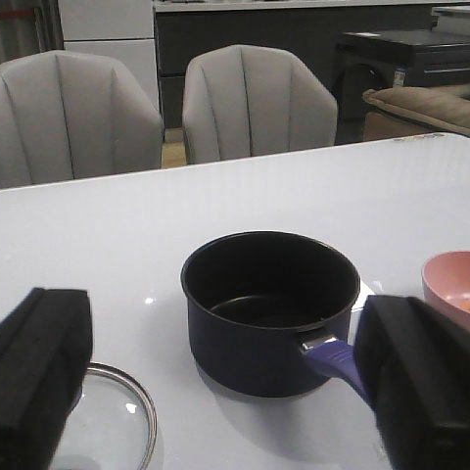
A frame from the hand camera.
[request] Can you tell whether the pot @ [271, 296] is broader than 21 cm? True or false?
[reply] False
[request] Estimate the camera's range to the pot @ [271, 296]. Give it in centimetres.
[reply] Around 55.3 cm
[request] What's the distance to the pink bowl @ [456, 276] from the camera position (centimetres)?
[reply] Around 55.1 cm
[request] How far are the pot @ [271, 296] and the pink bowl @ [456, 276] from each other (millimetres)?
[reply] Around 212 mm
